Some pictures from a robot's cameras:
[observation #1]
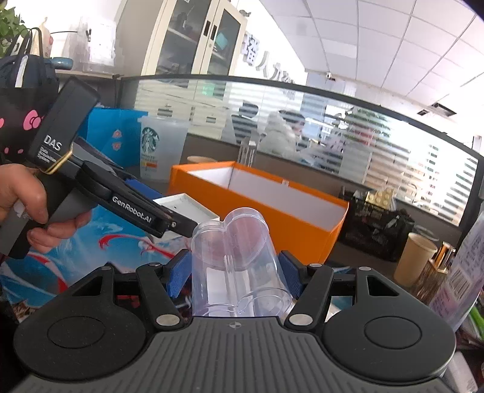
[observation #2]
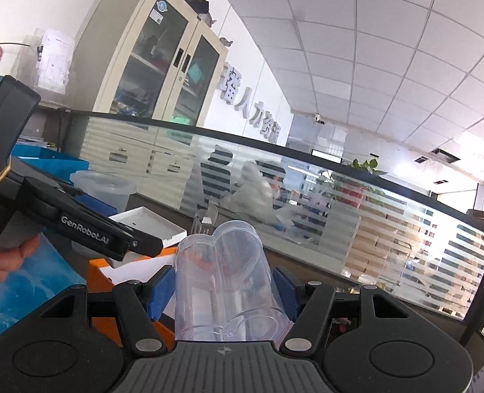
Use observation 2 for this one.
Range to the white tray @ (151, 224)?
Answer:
Around 26 centimetres.
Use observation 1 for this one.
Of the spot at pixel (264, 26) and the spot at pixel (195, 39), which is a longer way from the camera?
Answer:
The spot at pixel (264, 26).
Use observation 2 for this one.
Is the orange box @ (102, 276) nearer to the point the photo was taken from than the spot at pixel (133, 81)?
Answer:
Yes.
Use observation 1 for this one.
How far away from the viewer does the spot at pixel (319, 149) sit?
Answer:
Around 57 centimetres.
